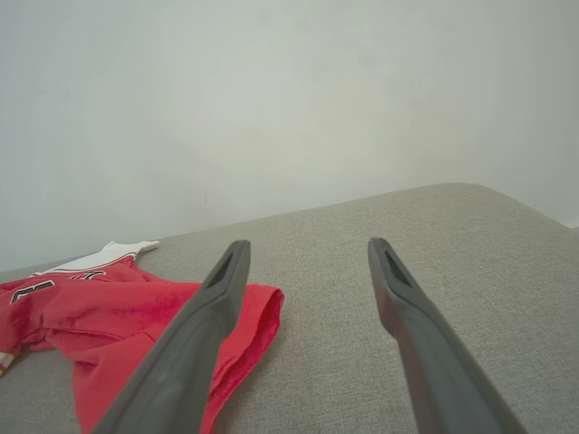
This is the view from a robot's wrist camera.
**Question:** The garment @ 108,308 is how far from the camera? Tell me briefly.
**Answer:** Roughly 25.2 centimeters from the viewpoint.

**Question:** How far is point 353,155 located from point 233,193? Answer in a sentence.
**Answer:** That's roughly 26.5 centimeters.

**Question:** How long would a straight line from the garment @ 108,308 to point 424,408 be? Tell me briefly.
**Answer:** Looks like 26.6 centimeters.

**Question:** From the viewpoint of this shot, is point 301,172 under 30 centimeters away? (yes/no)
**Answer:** no

